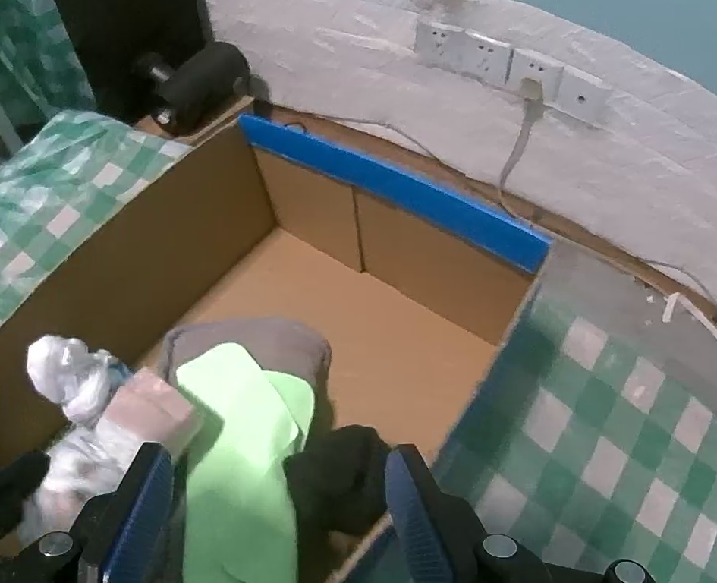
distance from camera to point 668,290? 803 millimeters
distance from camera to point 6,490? 107 millimeters
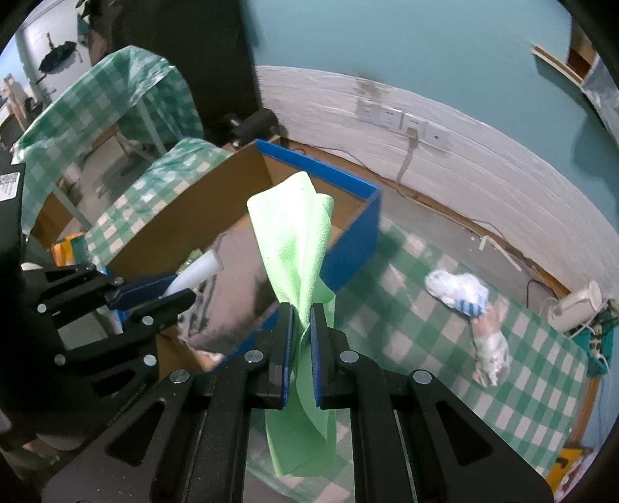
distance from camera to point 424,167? 739 millimeters
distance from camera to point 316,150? 1028 millimeters
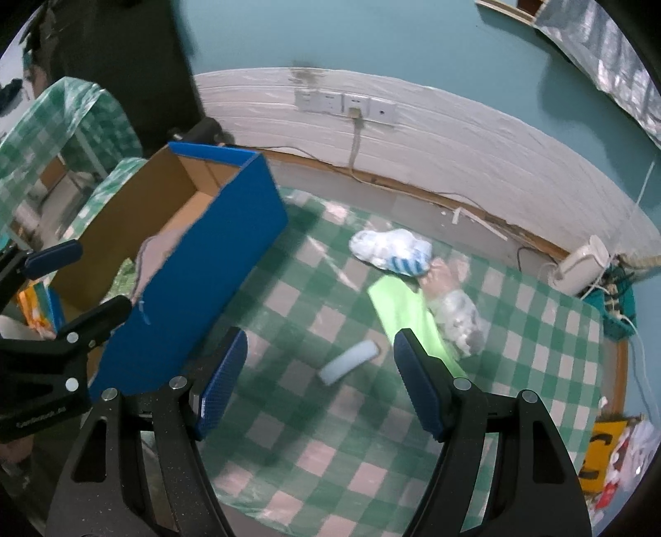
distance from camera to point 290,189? 362 millimeters
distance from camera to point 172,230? 341 millimeters
